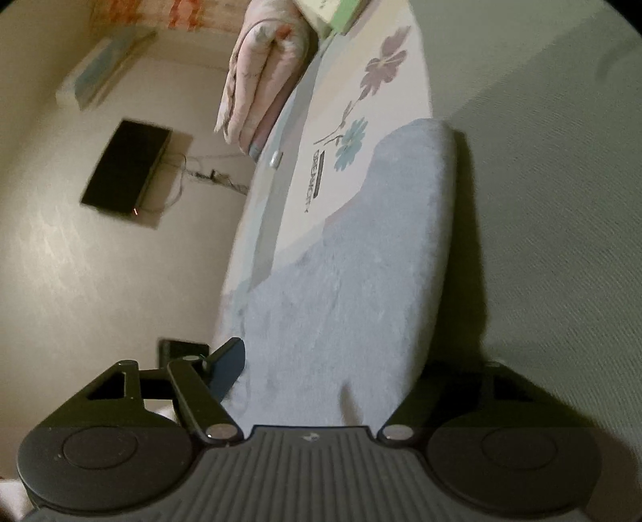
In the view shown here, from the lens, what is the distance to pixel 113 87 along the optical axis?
1.779 m

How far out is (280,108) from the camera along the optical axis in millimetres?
1057

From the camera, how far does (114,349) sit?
157.7 cm

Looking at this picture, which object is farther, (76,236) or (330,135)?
(76,236)

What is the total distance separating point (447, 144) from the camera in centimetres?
13.2

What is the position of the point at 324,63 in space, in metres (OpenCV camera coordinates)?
(0.028, -0.489, 0.562)

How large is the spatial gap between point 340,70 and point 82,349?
2.075m

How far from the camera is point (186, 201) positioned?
1879 millimetres

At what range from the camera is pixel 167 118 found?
1.918 meters

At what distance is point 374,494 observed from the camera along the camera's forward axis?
0.039 meters

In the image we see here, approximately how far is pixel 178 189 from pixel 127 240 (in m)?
0.503

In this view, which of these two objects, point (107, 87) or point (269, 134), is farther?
point (107, 87)

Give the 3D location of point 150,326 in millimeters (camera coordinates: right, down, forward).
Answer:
(-1031, 326, 1682)

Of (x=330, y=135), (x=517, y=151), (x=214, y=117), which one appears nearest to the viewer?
(x=517, y=151)

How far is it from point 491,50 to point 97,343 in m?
2.153

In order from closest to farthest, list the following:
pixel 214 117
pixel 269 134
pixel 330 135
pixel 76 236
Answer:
pixel 330 135 → pixel 269 134 → pixel 76 236 → pixel 214 117

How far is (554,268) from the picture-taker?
0.265ft

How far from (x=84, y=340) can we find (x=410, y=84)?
2.133m

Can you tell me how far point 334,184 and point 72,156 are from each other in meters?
2.392

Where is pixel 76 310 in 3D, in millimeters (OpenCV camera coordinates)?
(-1574, 237, 1517)

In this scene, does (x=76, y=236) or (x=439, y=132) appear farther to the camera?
(x=76, y=236)

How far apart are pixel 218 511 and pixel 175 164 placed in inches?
88.72

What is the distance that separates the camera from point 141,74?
1.895 meters
